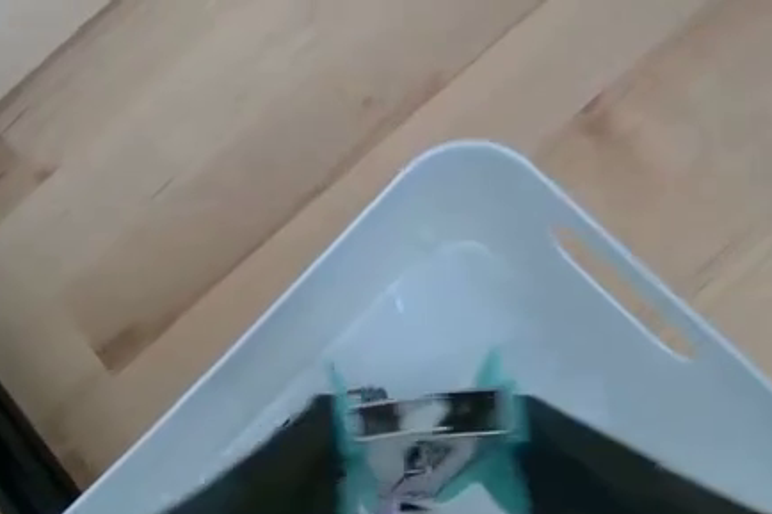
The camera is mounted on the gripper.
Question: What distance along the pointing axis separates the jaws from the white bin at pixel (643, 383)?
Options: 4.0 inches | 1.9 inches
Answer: 4.0 inches

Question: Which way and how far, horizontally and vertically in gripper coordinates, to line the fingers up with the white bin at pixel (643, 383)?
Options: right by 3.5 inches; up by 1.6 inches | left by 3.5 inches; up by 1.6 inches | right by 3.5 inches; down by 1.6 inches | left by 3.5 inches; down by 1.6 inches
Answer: right by 3.5 inches; down by 1.6 inches

